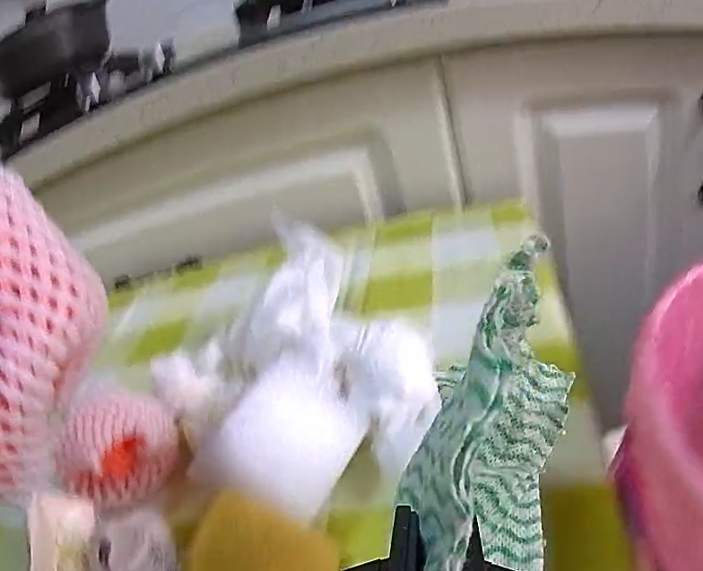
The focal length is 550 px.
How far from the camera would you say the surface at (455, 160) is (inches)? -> Roughly 21.3 inches.
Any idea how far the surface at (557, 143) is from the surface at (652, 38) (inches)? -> 5.8 inches
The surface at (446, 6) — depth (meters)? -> Approximately 0.432 meters.
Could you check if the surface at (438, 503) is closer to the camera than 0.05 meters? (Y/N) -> N
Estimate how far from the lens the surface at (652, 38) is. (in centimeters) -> Estimated at 43.3 centimeters.
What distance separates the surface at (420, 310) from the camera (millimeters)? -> Depth: 410 millimeters.
